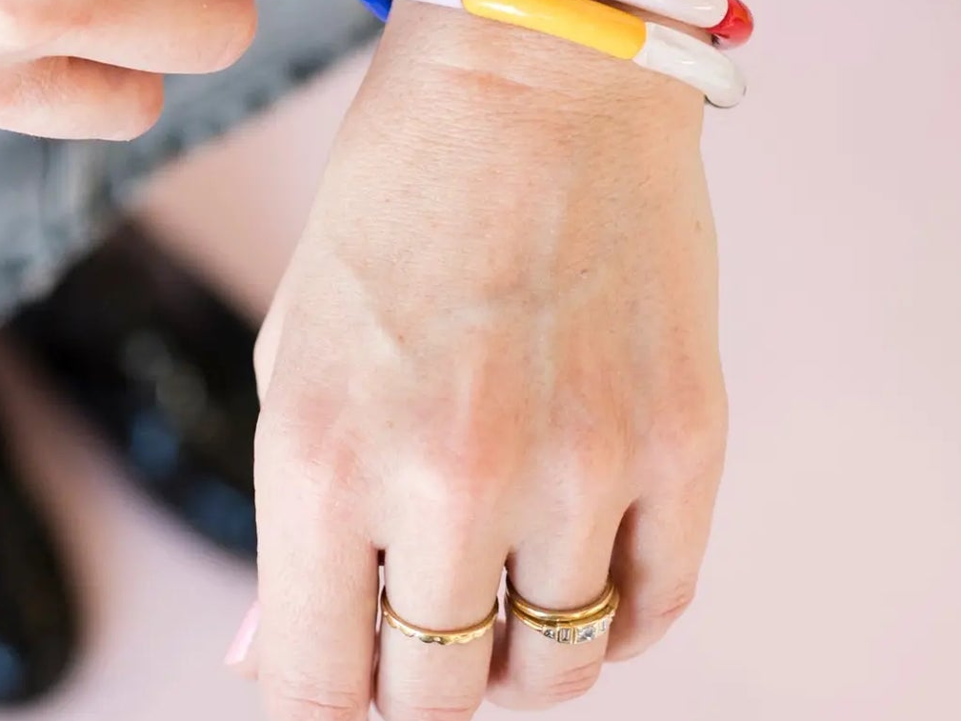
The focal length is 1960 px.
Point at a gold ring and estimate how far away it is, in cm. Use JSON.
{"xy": [567, 620], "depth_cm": 35.5}
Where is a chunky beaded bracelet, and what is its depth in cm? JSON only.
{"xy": [552, 18], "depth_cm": 33.2}
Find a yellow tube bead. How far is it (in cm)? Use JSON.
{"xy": [554, 13], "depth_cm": 33.1}
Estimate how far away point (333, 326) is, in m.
0.346
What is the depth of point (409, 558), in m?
0.343
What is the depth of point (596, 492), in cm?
34.0
